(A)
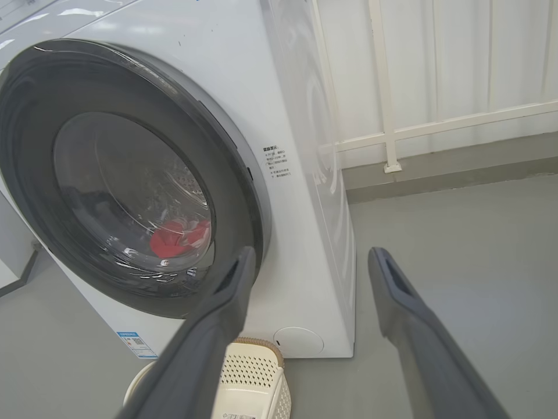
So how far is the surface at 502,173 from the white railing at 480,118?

21.0 cm

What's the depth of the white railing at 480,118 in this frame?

96.4 cm

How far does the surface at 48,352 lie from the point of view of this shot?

90.4 cm

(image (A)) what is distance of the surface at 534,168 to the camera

91.8 cm

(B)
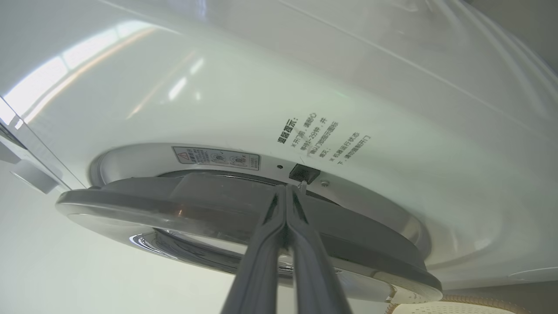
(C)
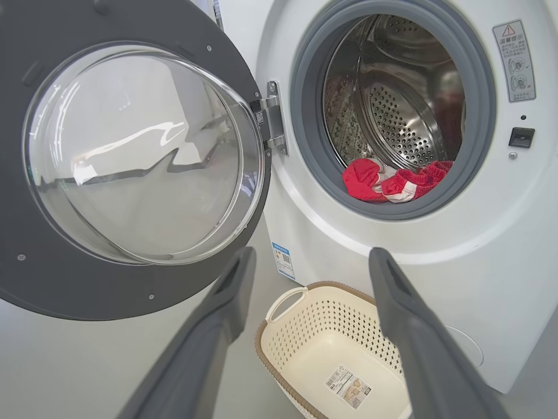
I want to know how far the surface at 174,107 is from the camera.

41.8 cm

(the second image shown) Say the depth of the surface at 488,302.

28.0 cm

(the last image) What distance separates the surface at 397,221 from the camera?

45.4 cm

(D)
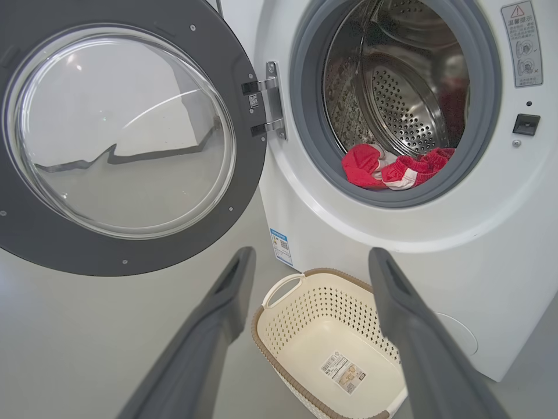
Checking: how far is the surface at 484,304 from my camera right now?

38.5 cm

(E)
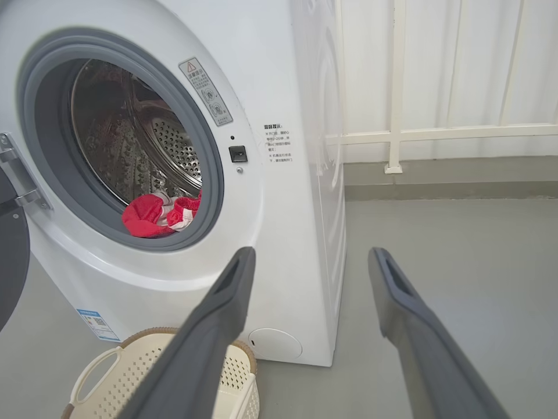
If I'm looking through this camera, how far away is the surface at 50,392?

60.3 cm

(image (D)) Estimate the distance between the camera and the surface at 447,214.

38.4 cm

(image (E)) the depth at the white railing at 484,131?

93.0 cm

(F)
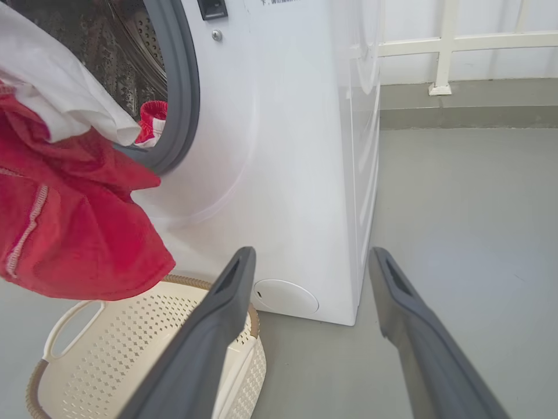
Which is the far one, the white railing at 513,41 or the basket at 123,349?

the white railing

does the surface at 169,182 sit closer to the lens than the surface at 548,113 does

yes

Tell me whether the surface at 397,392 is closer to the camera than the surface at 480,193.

yes

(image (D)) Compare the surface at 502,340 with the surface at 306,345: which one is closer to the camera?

the surface at 502,340

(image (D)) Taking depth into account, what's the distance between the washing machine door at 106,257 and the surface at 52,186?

12.6 cm

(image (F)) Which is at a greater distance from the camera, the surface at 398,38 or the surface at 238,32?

the surface at 398,38

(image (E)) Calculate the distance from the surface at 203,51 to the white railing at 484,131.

101.6 cm

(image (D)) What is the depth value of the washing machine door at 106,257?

44.9 cm

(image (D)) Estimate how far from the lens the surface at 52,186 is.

38.2 cm

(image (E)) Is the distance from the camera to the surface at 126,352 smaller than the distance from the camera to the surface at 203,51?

no

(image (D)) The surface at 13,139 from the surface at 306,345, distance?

56.2 cm

